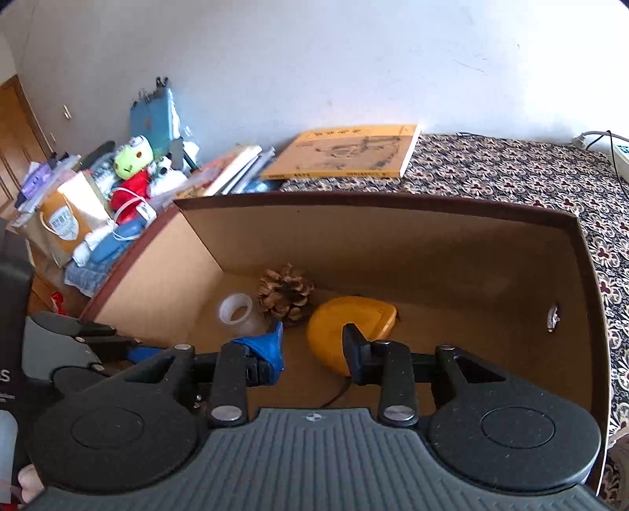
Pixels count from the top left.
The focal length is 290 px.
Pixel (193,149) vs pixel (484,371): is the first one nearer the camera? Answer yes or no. no
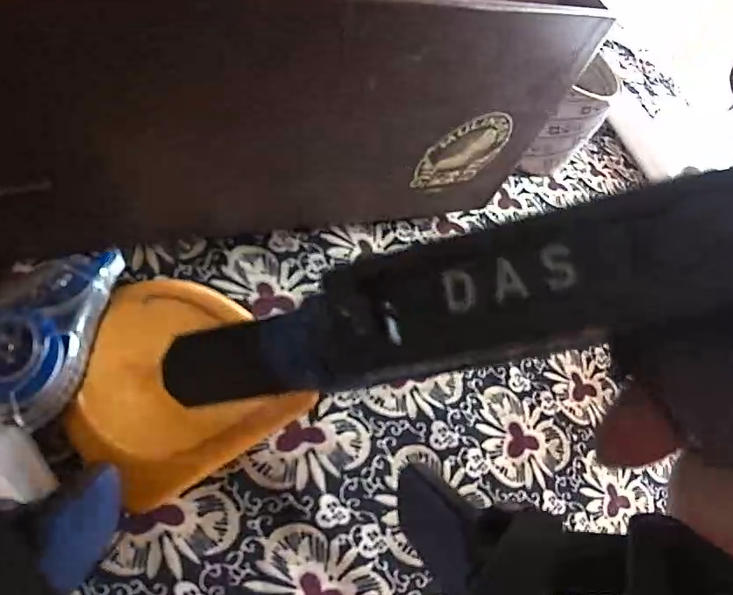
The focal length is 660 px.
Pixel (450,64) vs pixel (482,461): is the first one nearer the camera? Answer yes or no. yes
